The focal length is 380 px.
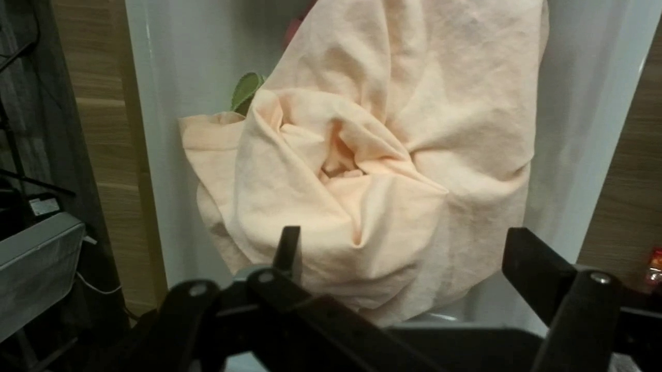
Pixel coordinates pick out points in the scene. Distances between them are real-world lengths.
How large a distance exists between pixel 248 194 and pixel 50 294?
2.203 m

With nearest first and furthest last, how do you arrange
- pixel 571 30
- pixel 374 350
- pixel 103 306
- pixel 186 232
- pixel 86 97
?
pixel 374 350 < pixel 571 30 < pixel 186 232 < pixel 86 97 < pixel 103 306

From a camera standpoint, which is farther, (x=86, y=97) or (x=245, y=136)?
(x=86, y=97)

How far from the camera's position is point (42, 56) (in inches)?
61.98

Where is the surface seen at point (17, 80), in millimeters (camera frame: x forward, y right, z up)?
(1643, -1364, 467)

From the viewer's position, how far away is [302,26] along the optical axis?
0.216 m

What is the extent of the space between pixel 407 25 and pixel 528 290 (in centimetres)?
14.1

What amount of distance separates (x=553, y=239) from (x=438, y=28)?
0.441 feet

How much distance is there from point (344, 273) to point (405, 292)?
0.152 feet

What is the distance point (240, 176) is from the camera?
215 mm

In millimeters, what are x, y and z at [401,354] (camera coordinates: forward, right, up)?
(75, 13, -33)

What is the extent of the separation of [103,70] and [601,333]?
2.504ft

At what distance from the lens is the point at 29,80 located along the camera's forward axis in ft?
5.342

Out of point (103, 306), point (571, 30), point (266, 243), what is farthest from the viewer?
point (103, 306)

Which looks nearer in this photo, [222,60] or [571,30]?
[571,30]

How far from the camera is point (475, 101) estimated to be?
19.6 centimetres

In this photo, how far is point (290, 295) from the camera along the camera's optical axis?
0.105m

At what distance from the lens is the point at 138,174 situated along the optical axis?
0.715 meters

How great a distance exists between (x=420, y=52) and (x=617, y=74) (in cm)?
9.3

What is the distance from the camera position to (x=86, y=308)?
6.862 feet

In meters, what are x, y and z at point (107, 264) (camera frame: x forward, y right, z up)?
(1.922, -1.141, -0.386)

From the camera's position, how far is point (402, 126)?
0.209 m

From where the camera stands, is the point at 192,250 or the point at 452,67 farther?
the point at 192,250
